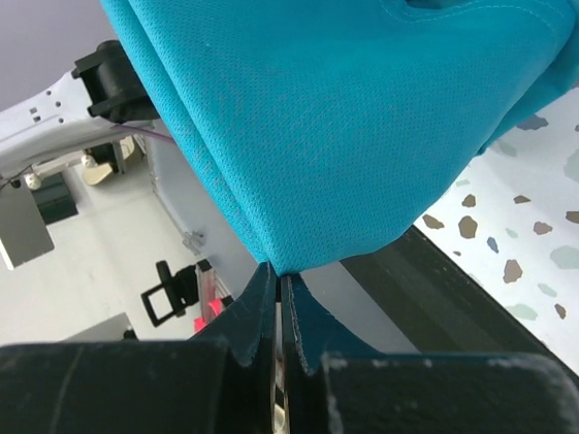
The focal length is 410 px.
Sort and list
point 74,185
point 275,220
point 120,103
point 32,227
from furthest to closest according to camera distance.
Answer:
point 74,185 > point 32,227 > point 120,103 > point 275,220

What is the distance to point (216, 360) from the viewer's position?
0.035 metres

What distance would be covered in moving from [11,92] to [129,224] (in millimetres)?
2685

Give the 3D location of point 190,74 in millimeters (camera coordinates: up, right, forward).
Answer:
(49, -34, 138)

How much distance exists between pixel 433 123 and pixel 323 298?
0.384m

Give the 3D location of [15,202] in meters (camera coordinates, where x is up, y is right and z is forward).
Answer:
(0.041, -0.768, 1.118)

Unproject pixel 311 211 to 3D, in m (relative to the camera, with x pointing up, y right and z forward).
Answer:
(0.002, 0.007, 0.134)

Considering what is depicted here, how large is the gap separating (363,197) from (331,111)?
0.031 meters

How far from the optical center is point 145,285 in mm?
2943

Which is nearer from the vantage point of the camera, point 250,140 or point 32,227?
point 250,140

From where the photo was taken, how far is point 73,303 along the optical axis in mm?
2753

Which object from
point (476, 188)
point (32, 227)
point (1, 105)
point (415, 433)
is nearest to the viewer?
point (415, 433)

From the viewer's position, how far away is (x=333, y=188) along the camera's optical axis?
0.136m

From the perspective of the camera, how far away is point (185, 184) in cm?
83.8

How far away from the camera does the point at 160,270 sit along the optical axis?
2.445m

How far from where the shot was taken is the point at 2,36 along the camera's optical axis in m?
0.626

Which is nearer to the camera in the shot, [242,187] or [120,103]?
[242,187]

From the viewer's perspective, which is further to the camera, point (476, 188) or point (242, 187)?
point (476, 188)

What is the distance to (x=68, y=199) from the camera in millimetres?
3311

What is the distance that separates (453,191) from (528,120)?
74 millimetres

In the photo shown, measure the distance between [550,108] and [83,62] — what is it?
1.479 feet

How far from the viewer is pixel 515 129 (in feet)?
0.771

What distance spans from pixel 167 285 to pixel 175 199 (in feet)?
4.946
